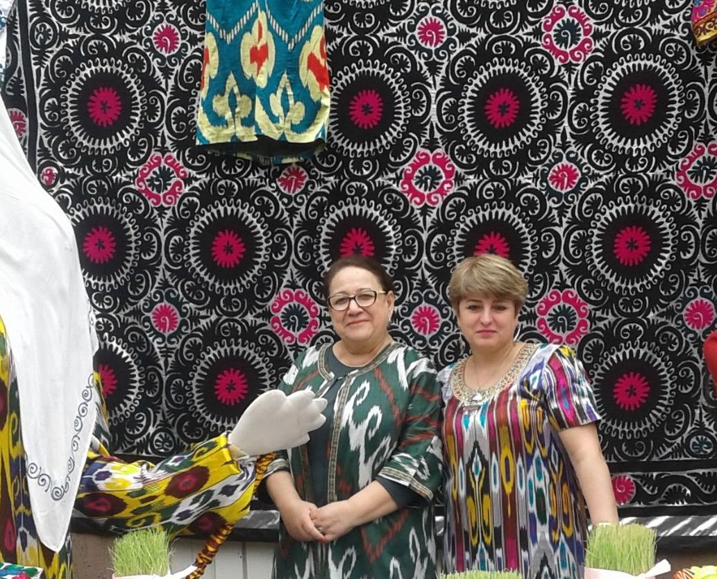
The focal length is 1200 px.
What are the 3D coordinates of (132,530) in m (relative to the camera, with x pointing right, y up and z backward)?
(-0.45, -0.47, -2.35)

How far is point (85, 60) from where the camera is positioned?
379cm

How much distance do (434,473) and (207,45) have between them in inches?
60.9

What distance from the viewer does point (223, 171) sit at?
148 inches

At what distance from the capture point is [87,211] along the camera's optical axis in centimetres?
382

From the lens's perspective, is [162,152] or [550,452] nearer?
[550,452]

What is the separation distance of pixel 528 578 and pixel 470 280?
0.71m

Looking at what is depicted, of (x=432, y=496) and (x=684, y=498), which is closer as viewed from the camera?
(x=432, y=496)

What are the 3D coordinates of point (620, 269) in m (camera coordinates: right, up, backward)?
(0.79, 0.06, -3.63)

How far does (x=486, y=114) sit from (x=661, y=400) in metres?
1.01

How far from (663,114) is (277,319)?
1.32 m

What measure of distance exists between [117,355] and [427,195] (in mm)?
1088

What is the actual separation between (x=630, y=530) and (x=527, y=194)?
1646mm

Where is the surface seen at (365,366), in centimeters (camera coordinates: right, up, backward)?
(2, -19, -291)

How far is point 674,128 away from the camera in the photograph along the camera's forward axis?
3601mm

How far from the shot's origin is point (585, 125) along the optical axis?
11.9ft

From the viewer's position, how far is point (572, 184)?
11.9 ft

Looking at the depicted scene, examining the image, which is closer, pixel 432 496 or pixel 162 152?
pixel 432 496

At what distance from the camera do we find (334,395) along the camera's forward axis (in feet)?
9.41

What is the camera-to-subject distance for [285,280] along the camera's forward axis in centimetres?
375

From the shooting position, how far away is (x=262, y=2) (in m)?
3.58
